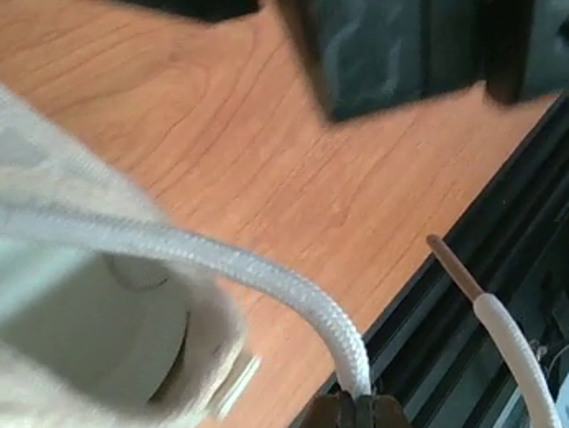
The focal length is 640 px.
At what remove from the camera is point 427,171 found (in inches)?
12.23

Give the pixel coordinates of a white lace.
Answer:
(268, 279)

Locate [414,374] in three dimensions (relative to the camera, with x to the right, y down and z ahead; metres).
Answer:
(0.061, 0.076, 0.299)

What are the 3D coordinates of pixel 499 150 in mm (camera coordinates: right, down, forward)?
(119, -36, 346)

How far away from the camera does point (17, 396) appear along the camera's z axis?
134 mm

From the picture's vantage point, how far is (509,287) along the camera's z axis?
1.095 feet

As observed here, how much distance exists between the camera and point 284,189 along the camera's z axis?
0.261 m

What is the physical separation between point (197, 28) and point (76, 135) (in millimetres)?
62

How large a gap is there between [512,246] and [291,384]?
15.8cm

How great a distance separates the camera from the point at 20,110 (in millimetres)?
145

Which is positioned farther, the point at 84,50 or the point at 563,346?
the point at 563,346

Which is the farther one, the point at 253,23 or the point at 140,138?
the point at 253,23

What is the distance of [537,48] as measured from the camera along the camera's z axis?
45 mm

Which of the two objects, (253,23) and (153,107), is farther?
(253,23)

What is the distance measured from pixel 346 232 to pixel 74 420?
16.2 centimetres

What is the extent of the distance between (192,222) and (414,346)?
128 mm

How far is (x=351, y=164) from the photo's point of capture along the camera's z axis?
28.3 cm

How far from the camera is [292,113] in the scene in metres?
0.265
